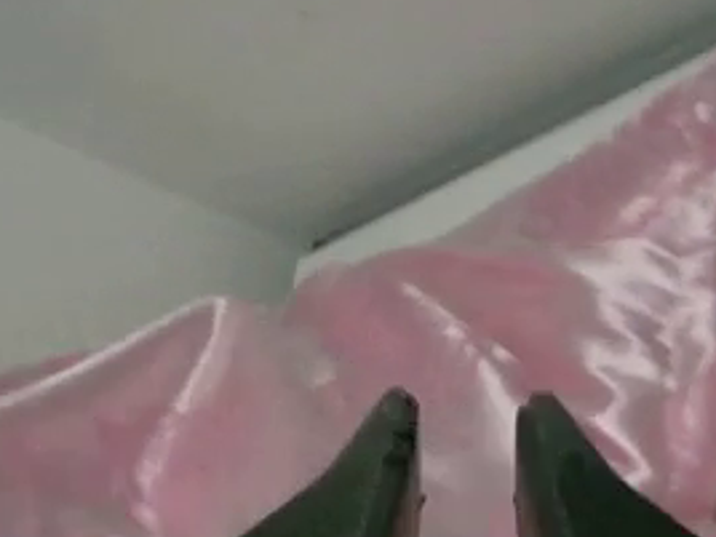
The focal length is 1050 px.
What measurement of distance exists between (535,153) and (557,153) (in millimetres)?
30

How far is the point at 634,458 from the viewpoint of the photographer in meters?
0.609

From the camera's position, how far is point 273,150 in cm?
109.9

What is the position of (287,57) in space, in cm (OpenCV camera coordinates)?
(-6.1, -18.9, 94.7)

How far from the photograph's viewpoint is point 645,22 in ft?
2.696

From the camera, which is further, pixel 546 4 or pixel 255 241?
pixel 255 241

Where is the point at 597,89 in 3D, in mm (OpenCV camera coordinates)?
(212, -159, 910)

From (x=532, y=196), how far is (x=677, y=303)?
20.6 centimetres

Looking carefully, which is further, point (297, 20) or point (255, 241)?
point (255, 241)

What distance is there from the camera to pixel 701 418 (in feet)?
1.979

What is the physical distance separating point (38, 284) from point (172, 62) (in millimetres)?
277

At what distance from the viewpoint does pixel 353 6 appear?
86.3 centimetres

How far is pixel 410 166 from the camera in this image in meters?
1.093

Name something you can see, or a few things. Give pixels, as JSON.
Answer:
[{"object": "pillowcase", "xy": [551, 289]}]

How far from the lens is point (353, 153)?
1082 mm

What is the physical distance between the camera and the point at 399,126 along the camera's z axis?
1025 millimetres

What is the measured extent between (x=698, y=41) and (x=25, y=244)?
68.4 cm
